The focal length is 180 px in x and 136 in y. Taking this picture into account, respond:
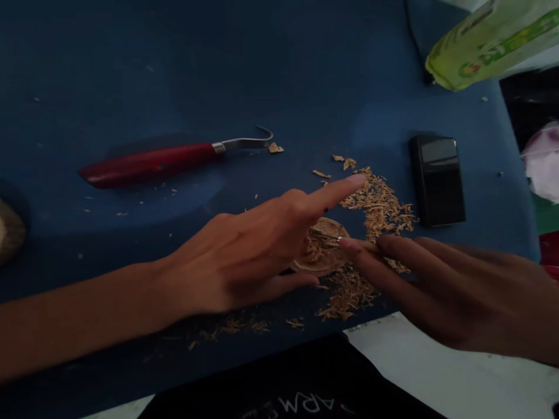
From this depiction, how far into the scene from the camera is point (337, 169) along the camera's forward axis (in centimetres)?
21.4

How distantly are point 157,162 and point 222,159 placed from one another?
5.5 cm

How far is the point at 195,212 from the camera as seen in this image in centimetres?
16.4

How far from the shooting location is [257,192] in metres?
0.18

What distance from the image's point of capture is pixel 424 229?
9.89 inches

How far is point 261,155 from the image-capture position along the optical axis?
18.7 centimetres

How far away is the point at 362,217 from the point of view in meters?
0.22

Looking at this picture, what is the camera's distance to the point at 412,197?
0.821ft

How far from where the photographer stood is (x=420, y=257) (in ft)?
0.36

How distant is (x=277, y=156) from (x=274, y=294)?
170 millimetres

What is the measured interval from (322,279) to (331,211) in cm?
10.0

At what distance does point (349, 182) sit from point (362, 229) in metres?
0.14

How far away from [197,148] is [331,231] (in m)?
0.16

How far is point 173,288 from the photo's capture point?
109mm

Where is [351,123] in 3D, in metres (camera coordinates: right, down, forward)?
(0.090, -0.142, 0.228)

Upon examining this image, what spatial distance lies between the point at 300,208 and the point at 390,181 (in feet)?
0.67

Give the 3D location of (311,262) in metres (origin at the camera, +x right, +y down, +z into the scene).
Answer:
(0.033, 0.074, 0.187)

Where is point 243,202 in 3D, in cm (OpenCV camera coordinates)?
(-3.5, -1.0, 17.8)
